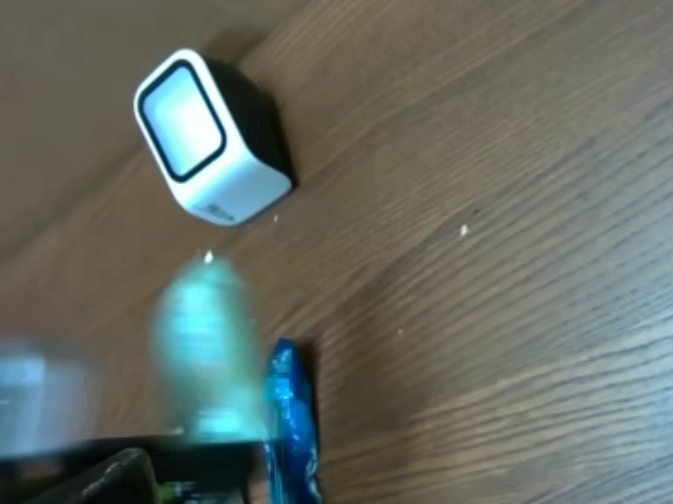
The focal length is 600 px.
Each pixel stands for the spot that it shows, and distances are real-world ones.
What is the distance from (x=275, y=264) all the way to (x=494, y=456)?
9.80 inches

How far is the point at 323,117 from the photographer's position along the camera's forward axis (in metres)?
0.518

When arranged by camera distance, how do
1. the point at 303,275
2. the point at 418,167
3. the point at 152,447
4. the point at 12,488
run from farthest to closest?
the point at 303,275 → the point at 418,167 → the point at 152,447 → the point at 12,488

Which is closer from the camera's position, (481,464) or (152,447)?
(152,447)

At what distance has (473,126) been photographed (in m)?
0.420

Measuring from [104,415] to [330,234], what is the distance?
34.3 cm

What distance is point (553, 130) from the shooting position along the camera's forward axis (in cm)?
38.0

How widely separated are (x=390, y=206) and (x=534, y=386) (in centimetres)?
17.4

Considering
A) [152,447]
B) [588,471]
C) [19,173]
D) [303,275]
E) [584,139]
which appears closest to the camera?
[152,447]

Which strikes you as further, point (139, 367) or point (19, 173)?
point (19, 173)

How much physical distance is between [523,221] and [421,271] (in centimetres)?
8.4

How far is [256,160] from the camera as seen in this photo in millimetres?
490

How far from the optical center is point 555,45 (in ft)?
1.271

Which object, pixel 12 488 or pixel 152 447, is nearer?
pixel 12 488

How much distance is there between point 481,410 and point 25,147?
0.551 meters

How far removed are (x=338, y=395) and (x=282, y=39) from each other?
0.324 meters

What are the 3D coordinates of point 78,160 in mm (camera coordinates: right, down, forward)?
(-279, -101, 715)

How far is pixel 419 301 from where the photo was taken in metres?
0.429

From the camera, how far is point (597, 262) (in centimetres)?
34.8

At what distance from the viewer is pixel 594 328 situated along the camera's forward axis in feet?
1.127

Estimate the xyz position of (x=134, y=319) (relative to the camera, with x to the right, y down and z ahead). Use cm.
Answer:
(-20.2, 7.0, 65.2)

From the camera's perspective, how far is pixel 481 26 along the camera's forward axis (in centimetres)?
42.8

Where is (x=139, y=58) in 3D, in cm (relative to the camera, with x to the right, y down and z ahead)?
(-17.7, -17.8, 59.1)
